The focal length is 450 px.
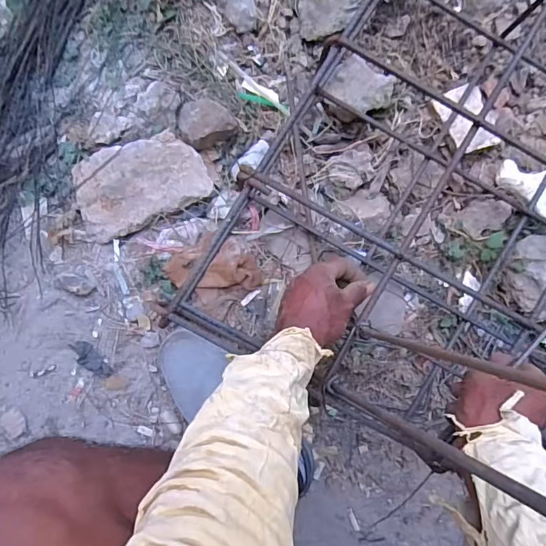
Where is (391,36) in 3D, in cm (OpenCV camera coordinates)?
(18.1, -35.9, 68.7)

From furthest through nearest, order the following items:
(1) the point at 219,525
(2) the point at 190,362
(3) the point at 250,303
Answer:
(3) the point at 250,303 → (2) the point at 190,362 → (1) the point at 219,525

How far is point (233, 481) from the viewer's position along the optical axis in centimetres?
27.9

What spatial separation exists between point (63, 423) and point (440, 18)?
31.68 inches

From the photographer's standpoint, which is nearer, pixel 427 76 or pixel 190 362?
pixel 190 362

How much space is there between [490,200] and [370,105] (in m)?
0.239

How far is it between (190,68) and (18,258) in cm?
36.4

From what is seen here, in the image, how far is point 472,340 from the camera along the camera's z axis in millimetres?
706

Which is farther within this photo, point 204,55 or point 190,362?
point 204,55

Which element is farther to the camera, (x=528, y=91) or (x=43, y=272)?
(x=528, y=91)

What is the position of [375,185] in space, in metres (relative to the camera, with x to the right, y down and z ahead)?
(0.156, -0.134, 0.689)

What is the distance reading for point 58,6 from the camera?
63.0 centimetres

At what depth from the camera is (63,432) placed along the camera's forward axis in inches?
23.97

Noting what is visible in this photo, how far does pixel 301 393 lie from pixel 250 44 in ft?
1.748

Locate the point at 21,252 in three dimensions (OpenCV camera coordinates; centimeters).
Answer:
(-34.8, -2.8, 62.5)

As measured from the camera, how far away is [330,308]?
455 mm

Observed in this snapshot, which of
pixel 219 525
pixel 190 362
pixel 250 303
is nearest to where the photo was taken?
pixel 219 525

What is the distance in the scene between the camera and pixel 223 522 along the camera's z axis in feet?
0.850

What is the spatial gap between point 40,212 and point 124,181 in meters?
0.125

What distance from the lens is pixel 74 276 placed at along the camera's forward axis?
62.2 cm

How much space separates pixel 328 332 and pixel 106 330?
33.6 cm

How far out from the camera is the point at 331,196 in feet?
2.236

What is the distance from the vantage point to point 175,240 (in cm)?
64.7
